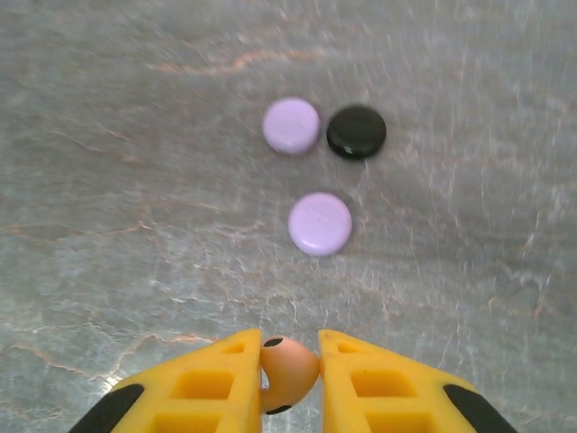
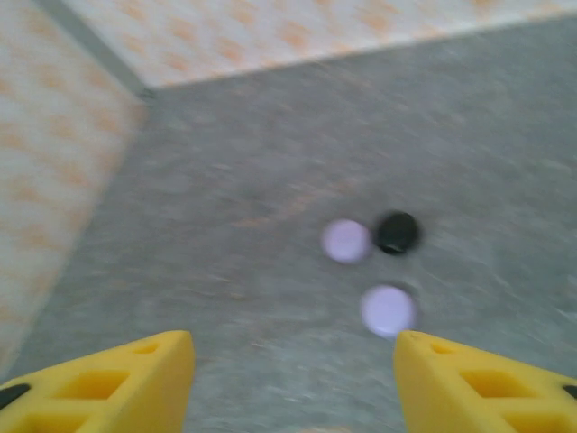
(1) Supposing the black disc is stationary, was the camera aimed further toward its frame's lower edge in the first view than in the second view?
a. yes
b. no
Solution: a
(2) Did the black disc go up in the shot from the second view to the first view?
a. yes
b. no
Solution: a
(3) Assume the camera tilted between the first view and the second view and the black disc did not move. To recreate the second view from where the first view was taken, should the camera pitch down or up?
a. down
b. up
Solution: b
